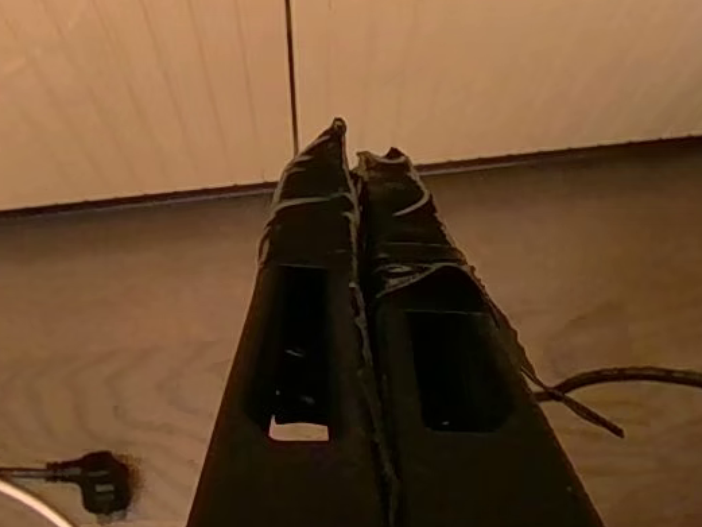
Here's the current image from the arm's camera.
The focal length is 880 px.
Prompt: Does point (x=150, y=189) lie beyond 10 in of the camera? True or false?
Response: True

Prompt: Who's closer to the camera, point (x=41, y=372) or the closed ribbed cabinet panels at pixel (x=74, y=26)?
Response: Should be the closed ribbed cabinet panels at pixel (x=74, y=26).

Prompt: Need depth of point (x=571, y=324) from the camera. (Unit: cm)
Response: I'd estimate 70.2 cm.

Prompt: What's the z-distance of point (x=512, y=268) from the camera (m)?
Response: I'd say 0.709 m.

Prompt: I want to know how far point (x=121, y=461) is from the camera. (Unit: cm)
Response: I'd estimate 65.1 cm.

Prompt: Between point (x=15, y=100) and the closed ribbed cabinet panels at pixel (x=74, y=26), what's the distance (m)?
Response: Just about 0.073 m.

